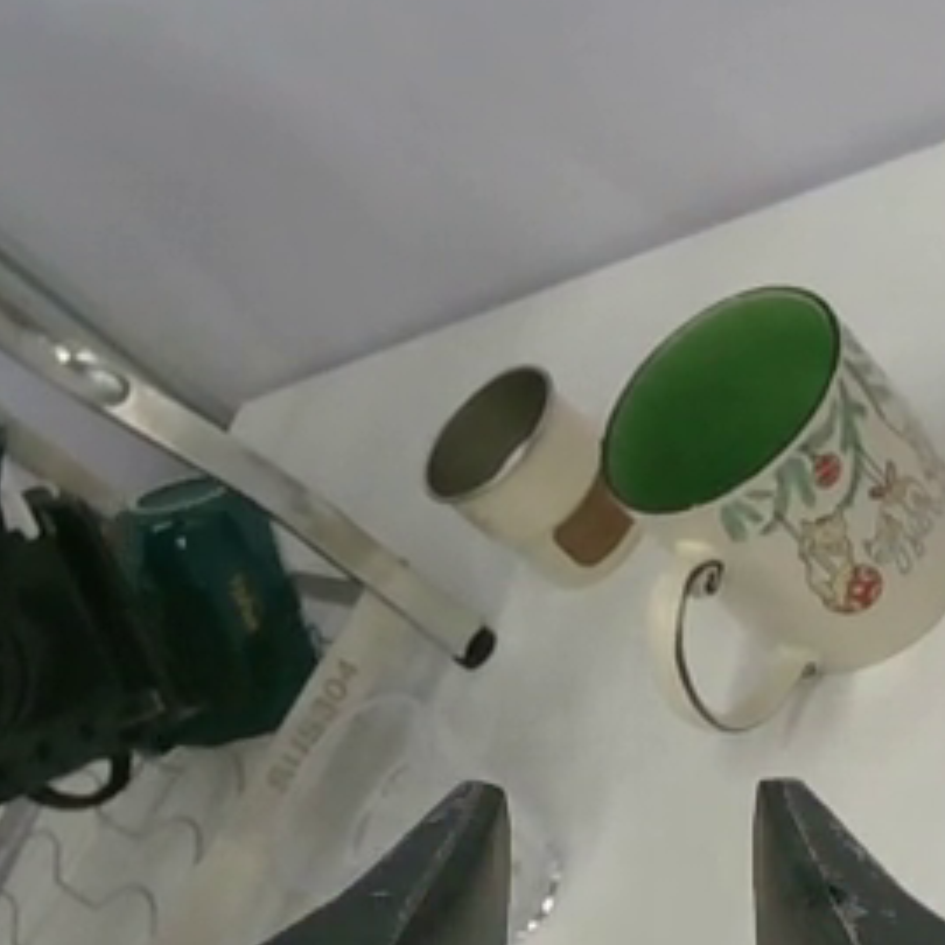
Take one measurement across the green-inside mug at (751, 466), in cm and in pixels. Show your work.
True size: about 14.3 cm
Edges: (682, 331), (854, 667)
Apparent size = sqrt((854 - 682)^2 + (667 - 331)^2) = 377 px
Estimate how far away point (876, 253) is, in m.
0.661
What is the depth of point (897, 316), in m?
0.626
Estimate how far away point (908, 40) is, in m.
0.653
